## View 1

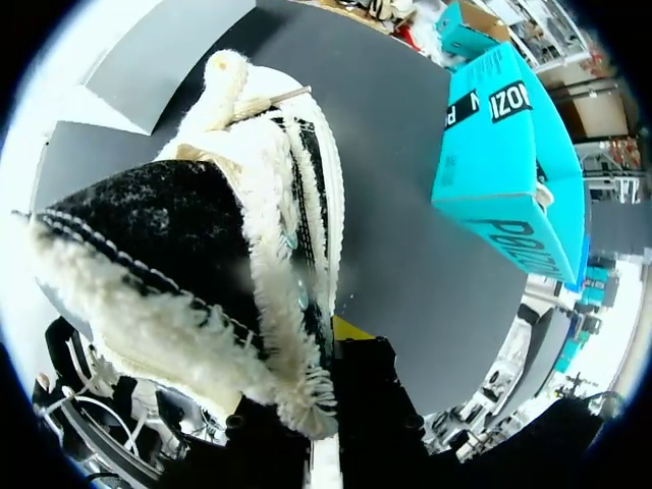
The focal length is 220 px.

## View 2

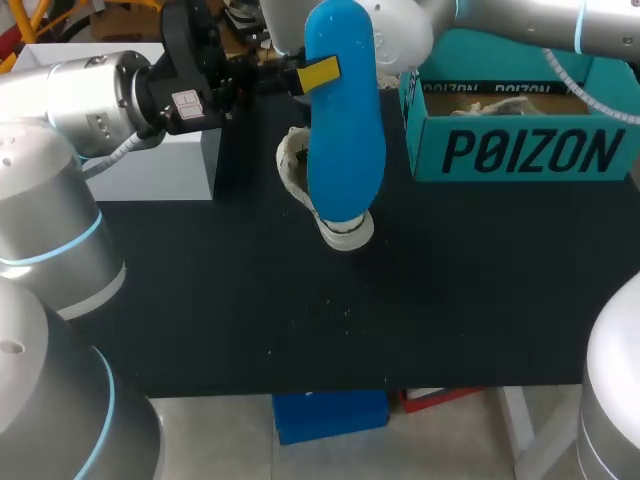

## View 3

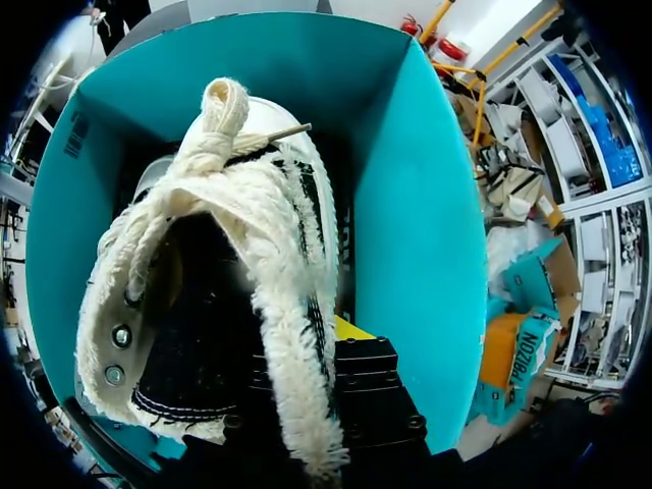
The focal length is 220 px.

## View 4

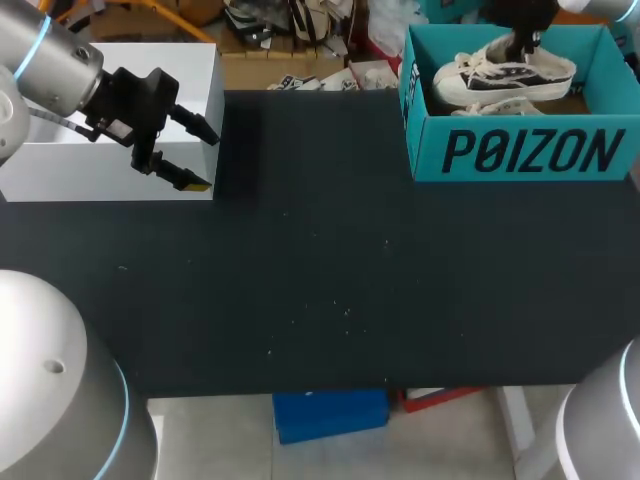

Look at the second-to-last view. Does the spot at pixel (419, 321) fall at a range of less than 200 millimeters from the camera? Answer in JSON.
{"result": true}
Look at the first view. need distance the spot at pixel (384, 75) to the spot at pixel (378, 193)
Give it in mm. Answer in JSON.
{"result_mm": 186}
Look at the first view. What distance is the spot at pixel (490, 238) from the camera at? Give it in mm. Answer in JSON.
{"result_mm": 275}
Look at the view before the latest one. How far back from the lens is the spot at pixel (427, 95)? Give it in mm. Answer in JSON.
{"result_mm": 98}
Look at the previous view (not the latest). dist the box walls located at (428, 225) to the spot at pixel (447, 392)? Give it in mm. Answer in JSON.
{"result_mm": 96}
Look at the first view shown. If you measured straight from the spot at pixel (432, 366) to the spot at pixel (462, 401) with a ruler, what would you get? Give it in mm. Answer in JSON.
{"result_mm": 265}
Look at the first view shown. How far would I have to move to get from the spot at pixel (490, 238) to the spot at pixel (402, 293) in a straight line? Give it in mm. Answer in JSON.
{"result_mm": 179}
